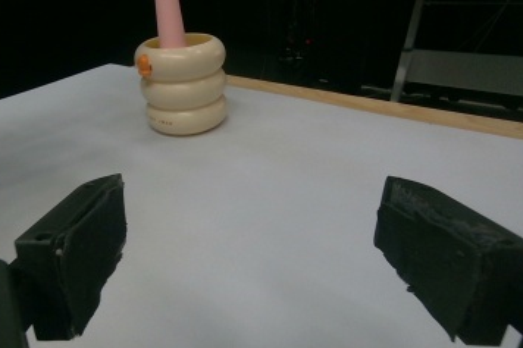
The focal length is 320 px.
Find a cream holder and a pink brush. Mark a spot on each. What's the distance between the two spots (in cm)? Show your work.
Cream holder: at (182, 81), depth ≈ 34.1 cm
Pink brush: at (172, 40), depth ≈ 35.1 cm
Gap in the image plane ≈ 5.0 cm
Depth gap = 35.1 − 34.1 = 1.0 cm
Total distance = √(gap in the image plane² + depth gap²) = √(5.0² + 1.0²) = 5.1 cm
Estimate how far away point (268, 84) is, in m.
0.561
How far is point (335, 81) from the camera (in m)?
1.779
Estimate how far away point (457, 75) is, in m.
1.402
